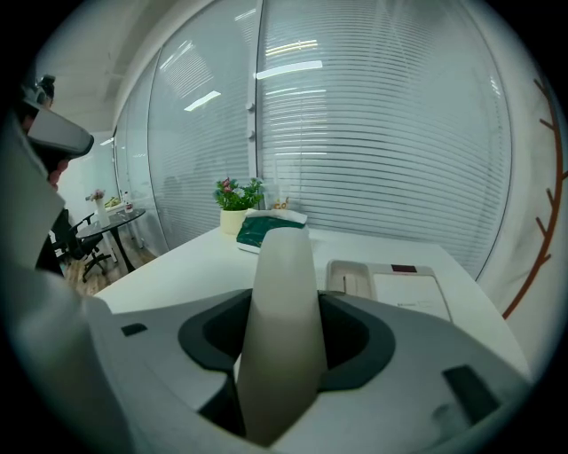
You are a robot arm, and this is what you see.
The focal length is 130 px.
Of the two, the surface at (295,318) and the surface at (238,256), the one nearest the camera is the surface at (295,318).
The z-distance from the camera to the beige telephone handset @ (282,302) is 9.5 cm.
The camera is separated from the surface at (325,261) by 28.2 cm.
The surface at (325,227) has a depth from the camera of 46.6 cm.
